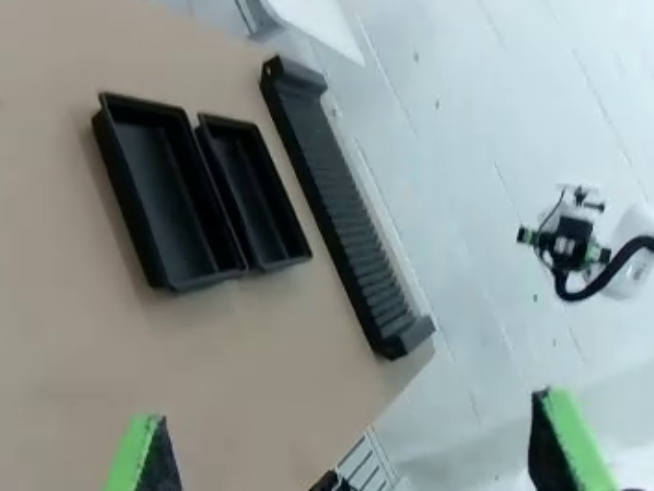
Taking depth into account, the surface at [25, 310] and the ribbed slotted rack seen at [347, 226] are 617 millimetres apart.
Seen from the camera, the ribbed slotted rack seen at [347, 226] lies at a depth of 996 millimetres.
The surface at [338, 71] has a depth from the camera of 2232 millimetres.
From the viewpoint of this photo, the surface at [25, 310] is 432 millimetres away.
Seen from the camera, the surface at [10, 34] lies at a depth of 518 millimetres.
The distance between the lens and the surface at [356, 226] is 1029 millimetres.
